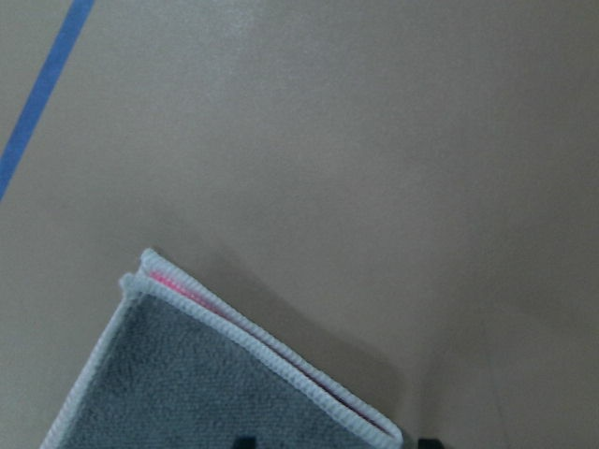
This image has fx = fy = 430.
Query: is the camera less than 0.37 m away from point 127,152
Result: Yep.
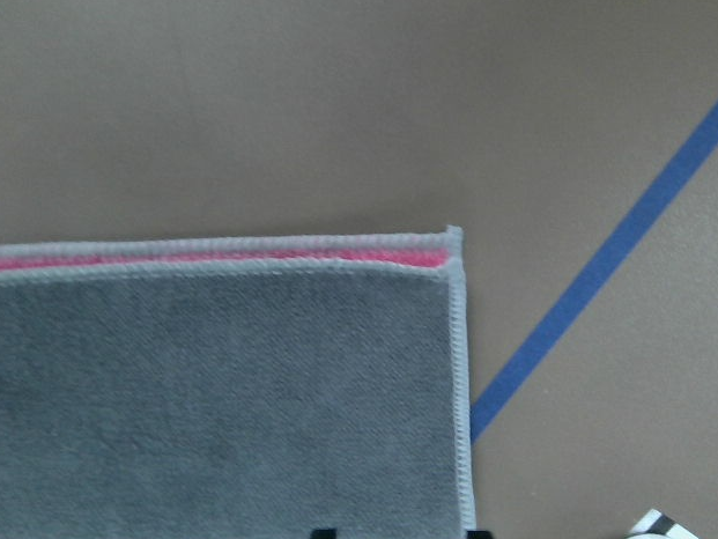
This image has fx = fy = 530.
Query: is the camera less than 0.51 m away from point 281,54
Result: Yep.
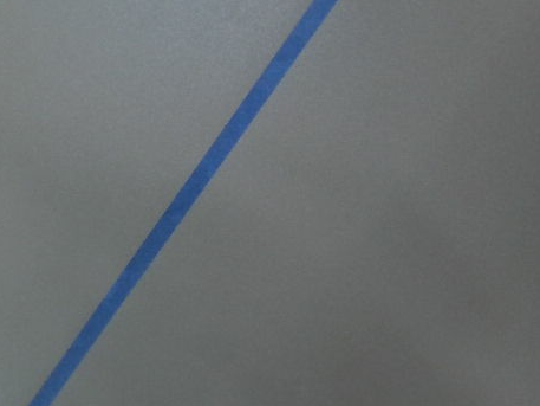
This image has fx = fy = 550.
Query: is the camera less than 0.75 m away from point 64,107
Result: Yep.
